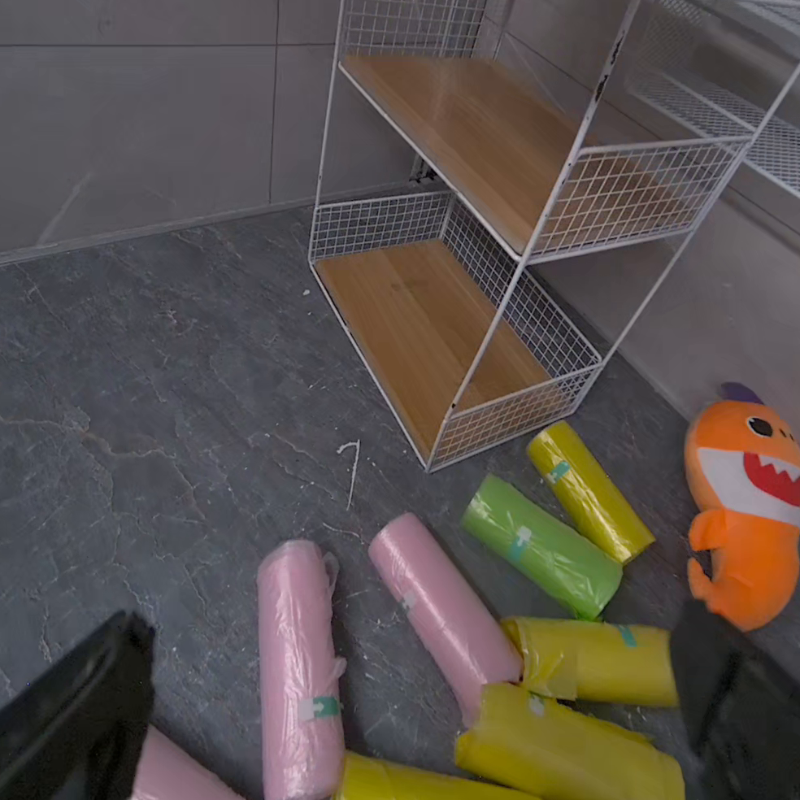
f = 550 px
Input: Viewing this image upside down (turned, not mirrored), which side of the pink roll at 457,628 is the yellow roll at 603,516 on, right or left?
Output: Left.
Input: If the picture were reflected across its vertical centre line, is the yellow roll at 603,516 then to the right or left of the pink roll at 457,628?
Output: Left.
